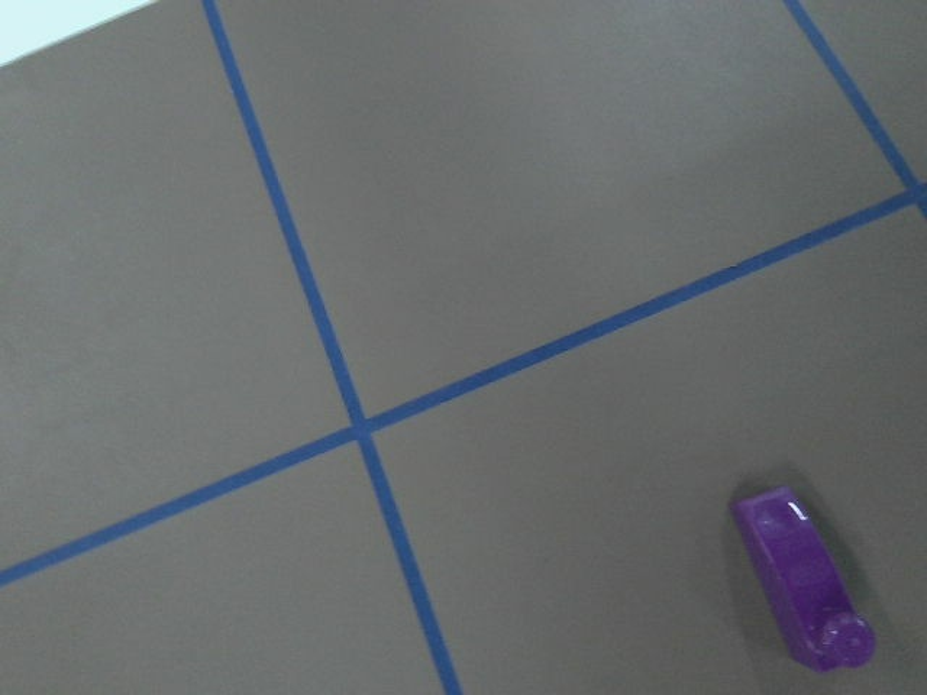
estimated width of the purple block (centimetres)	4.2
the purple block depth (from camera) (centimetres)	34.9
